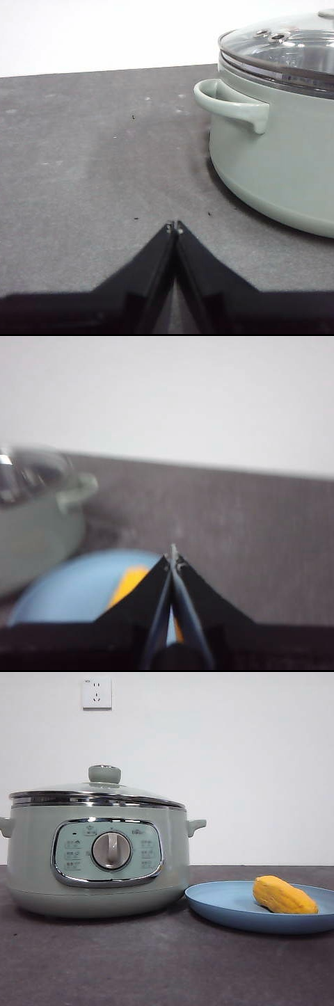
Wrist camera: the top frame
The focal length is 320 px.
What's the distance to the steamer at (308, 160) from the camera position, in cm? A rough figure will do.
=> About 22 cm
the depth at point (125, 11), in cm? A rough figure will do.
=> About 68 cm
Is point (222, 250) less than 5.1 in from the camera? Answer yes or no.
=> No
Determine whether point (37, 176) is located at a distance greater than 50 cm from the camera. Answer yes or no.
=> No
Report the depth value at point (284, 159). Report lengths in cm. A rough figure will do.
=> About 23 cm
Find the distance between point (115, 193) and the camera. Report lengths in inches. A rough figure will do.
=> About 13 in
